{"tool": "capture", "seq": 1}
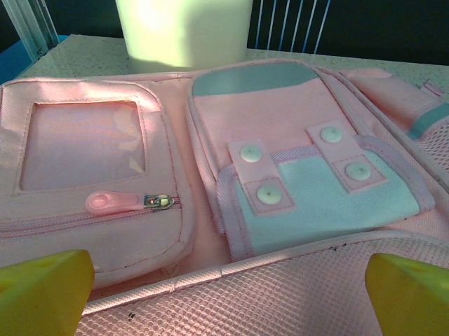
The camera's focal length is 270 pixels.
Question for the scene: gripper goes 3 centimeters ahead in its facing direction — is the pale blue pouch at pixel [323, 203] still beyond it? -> yes
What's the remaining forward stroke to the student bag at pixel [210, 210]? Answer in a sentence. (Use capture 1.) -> Along the gripper's pointing direction, the student bag at pixel [210, 210] lies ahead of the fingertips by 6.6 centimeters.
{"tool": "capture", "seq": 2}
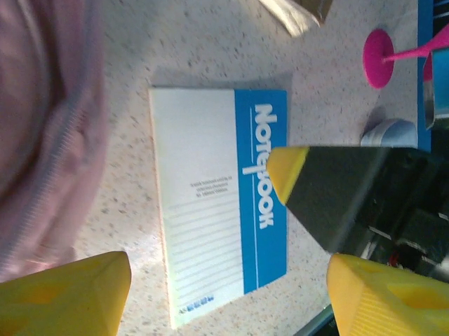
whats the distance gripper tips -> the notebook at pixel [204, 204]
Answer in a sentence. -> The notebook at pixel [204, 204] sits 14.5 centimeters from the gripper's fingertips.
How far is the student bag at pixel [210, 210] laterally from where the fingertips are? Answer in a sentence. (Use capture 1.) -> The side offset from the fingertips to the student bag at pixel [210, 210] works out to 1.1 centimeters to the left.
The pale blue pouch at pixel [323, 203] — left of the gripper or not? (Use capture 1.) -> no
